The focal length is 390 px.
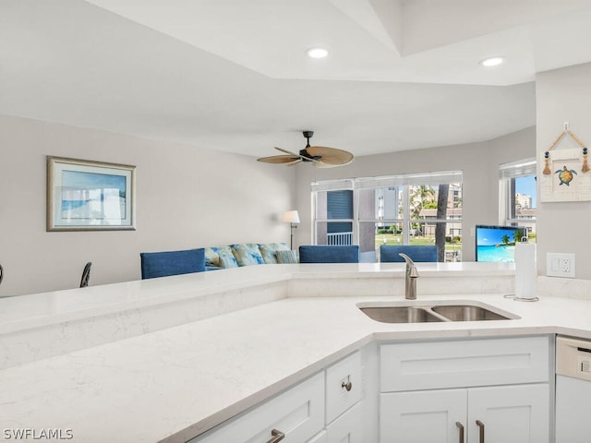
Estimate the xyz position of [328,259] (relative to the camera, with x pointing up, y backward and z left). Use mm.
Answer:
(-341, -3432, -292)

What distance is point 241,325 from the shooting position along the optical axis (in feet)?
4.79

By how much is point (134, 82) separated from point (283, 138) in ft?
7.59

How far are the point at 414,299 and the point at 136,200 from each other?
13.1ft

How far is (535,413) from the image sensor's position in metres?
1.43

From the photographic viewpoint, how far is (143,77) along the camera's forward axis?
9.35ft

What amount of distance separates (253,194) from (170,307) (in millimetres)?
5075

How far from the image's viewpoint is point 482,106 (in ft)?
11.9

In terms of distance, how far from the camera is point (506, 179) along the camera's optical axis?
4938 millimetres

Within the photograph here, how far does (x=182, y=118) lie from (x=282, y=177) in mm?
3104

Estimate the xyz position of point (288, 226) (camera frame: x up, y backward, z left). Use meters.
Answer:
(-0.09, -7.08, 0.13)

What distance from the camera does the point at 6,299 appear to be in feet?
4.18

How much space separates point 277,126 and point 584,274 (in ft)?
10.6

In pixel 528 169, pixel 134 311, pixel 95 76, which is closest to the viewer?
pixel 134 311

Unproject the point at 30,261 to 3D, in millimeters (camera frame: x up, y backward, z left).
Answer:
(-413, -3967, 2720)

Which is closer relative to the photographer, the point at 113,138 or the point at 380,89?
the point at 380,89

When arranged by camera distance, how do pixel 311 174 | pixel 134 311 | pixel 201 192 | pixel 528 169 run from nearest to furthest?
pixel 134 311 < pixel 528 169 < pixel 201 192 < pixel 311 174

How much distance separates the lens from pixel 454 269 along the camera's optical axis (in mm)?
2137

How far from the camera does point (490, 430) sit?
141cm

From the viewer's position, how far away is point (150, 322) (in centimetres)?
136

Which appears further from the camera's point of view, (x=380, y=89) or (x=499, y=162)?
(x=499, y=162)

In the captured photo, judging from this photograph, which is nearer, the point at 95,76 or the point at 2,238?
the point at 95,76

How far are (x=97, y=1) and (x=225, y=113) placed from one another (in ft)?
7.97
